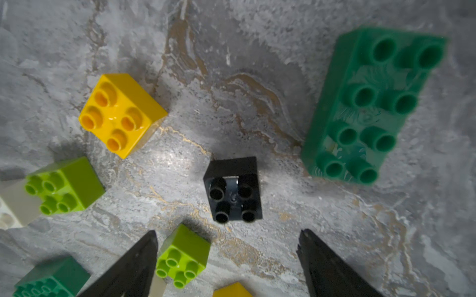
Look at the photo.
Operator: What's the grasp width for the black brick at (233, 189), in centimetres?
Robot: 3.0 cm
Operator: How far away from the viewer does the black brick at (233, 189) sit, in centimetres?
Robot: 9.6 cm
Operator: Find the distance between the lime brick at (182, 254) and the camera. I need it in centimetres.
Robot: 12.2 cm
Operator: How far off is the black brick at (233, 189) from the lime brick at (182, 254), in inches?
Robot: 2.7 in
